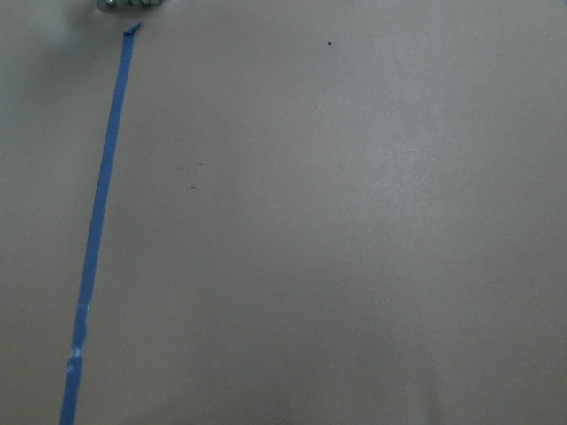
(1) camera to the point at (279, 244) distance pls
Solution: Roughly 30.6cm from the viewpoint.
(2) which one closer to camera, the point at (274, 60) or the point at (469, 281)?
Solution: That's the point at (469, 281).
(3) What is the Euclidean distance between the point at (58, 248) and the point at (279, 244)?
Solution: Estimated: 17.1cm.
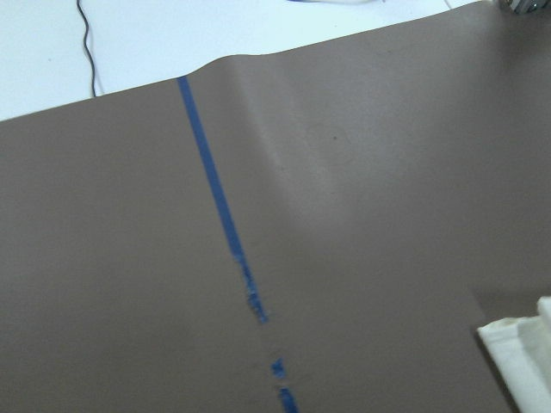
(4) camera to the point at (365, 146) distance pls
Solution: Roughly 38.5cm from the viewpoint.
(5) which one closer to camera, the point at (380, 331) or the point at (275, 91)?
Solution: That's the point at (380, 331).
(6) What is the Euclidean distance between the point at (262, 127) and the point at (380, 331)?
Solution: Estimated: 21.8cm.
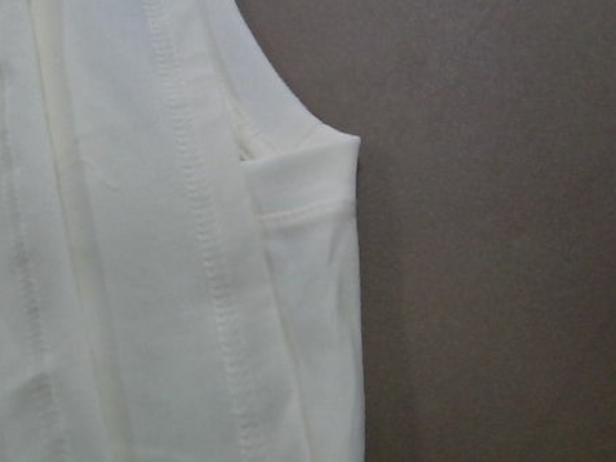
(7) camera to the point at (575, 459) distance pls
Solution: Roughly 17.2cm from the viewpoint.
(8) which one closer to camera, the point at (496, 306) or the point at (102, 25)?
Solution: That's the point at (496, 306).
(9) What is the Euclidean distance between the point at (575, 459) and the point at (102, 25)?
Solution: Estimated: 21.0cm.
